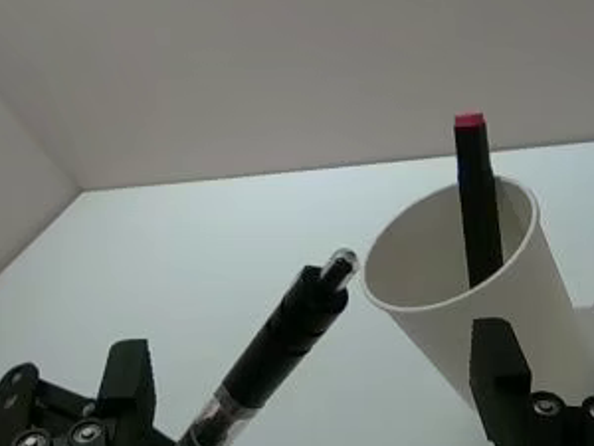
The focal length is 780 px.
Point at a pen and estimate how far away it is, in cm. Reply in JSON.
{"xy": [264, 365], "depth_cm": 17.2}
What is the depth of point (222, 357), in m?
0.59
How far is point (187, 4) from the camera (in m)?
0.70
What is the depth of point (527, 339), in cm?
34.4
